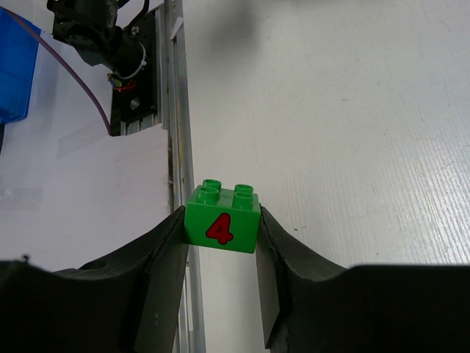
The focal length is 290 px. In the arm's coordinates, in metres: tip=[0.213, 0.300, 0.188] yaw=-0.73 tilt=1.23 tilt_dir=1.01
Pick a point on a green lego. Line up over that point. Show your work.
Green lego: at (222, 217)
Spot straight below the gripper: (223, 212)
Error right in the image ≈ 0.013 m
Error up in the image ≈ -0.007 m
Image right, in the arm's axes = (cos(yaw), sin(yaw)) = (cos(-0.73), sin(-0.73)) = (0.745, -0.667)
Image up, in the arm's axes = (-sin(yaw), cos(yaw)) = (0.667, 0.745)
Move = error right * image right + error up * image up = 0.013 * (0.745, -0.667) + (-0.007) * (0.667, 0.745) = (0.005, -0.014) m
New position = tip + move = (0.213, 0.300) + (0.005, -0.014) = (0.218, 0.286) m
Length of the move = sqrt(0.005^2 + (-0.014)^2) = 0.015 m
Lined up to begin with (within 0.02 m)? 0.015 < 0.02, so yes
